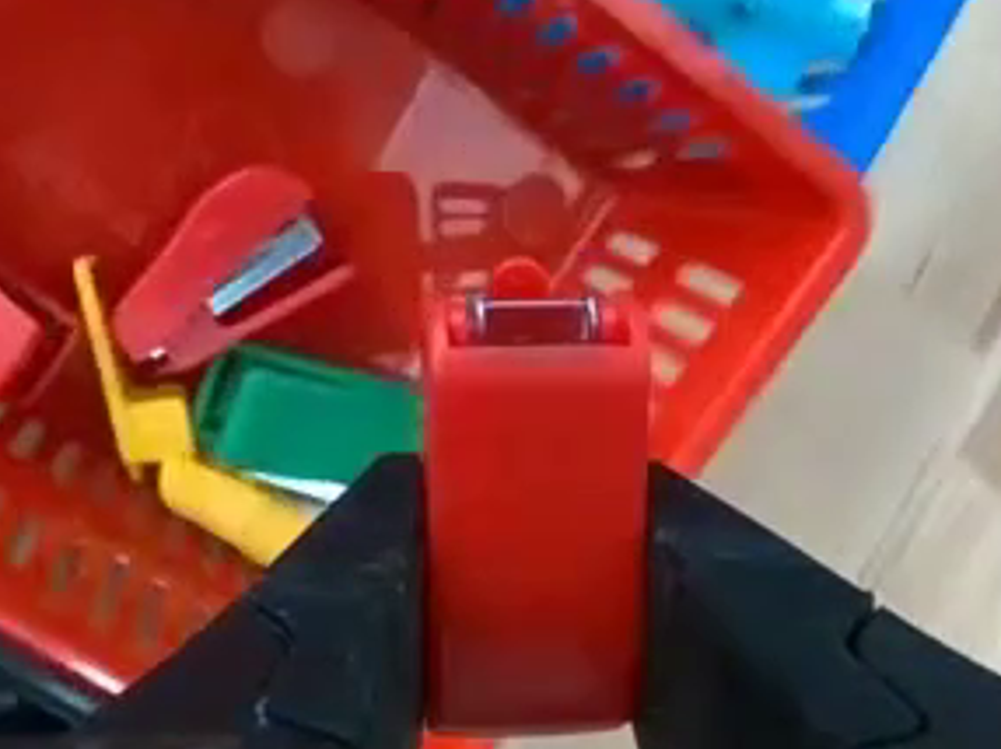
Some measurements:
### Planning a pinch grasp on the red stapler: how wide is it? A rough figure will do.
17 millimeters.

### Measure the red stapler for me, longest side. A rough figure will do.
35 millimeters.

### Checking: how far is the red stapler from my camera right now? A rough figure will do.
88 millimeters.

